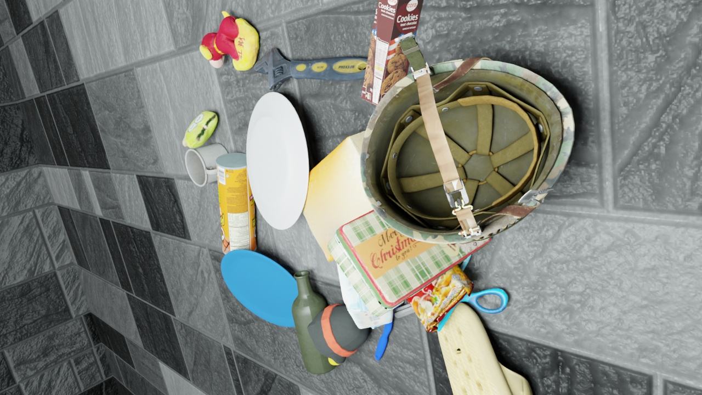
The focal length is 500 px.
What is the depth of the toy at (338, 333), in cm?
91.8
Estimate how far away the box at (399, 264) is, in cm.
63.9
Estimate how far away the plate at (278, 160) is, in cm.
88.9
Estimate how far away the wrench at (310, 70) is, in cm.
80.1
